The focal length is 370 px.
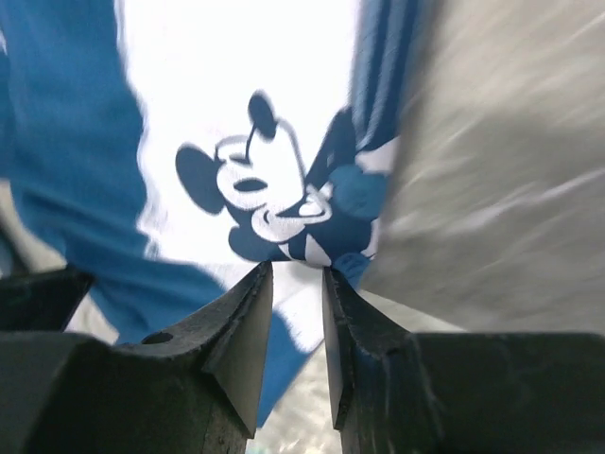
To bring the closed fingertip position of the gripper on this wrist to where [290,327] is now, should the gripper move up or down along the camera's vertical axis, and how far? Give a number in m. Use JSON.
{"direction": "down", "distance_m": 0.033}

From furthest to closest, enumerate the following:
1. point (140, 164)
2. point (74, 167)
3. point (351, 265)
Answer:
point (74, 167) > point (140, 164) > point (351, 265)

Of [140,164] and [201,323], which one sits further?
[140,164]

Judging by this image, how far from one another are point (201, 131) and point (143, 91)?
0.106ft

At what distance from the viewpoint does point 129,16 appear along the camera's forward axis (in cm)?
14.0

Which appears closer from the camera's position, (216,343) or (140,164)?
(216,343)

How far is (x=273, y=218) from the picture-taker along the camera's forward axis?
16.0 centimetres

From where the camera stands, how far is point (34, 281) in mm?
265

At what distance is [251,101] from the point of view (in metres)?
0.136

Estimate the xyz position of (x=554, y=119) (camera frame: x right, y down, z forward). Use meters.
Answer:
(0.054, -0.024, 0.082)

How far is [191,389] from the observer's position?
0.176 ft

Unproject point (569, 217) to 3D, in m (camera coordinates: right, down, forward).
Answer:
(0.064, -0.002, 0.090)

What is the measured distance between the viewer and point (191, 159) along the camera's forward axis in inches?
6.60

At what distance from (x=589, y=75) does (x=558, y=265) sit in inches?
1.89

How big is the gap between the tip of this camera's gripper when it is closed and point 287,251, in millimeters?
18

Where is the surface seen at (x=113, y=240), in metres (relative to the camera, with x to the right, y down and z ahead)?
(-0.125, 0.010, 0.235)

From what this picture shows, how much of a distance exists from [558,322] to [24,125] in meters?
0.276

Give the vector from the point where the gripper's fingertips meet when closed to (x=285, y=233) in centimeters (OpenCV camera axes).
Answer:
(-0.6, -1.5, 1.1)

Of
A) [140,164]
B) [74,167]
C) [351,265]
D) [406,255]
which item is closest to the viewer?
[406,255]

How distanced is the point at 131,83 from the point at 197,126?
0.117ft

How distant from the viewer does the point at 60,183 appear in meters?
0.232

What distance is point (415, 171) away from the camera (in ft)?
0.350

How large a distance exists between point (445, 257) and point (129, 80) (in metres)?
0.148

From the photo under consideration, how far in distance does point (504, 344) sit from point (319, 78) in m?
0.104

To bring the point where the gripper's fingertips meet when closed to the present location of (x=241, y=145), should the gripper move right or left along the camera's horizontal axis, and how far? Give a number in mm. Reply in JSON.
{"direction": "left", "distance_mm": 22}

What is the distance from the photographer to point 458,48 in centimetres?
8.4

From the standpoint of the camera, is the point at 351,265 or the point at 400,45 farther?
the point at 351,265
